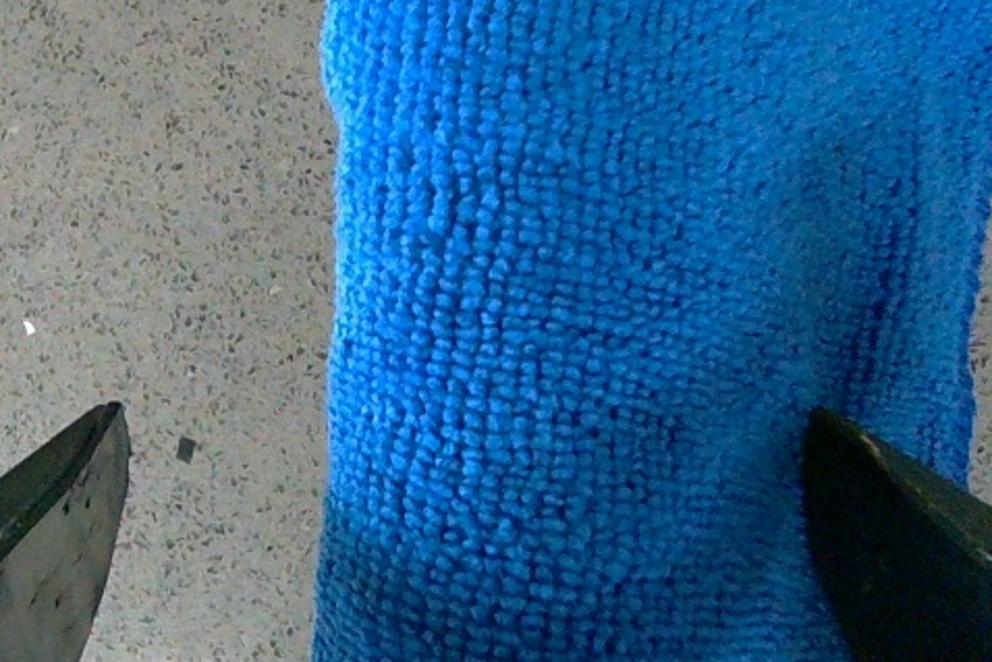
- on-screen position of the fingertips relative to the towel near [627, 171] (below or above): Below
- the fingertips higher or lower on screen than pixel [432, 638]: Higher
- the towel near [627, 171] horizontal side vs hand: Right
